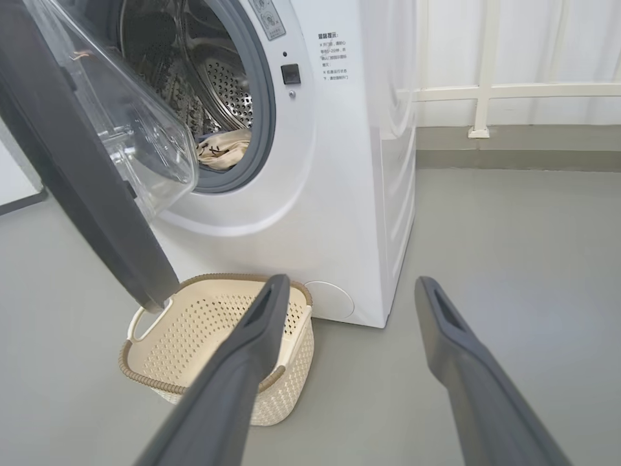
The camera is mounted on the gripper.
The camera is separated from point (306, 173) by 44.5 centimetres.
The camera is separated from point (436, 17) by 95.5 centimetres.
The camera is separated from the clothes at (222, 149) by 57.6 centimetres.
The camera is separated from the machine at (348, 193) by 43.4 centimetres.
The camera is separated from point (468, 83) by 102.0 centimetres.
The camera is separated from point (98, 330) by 77.3 centimetres.
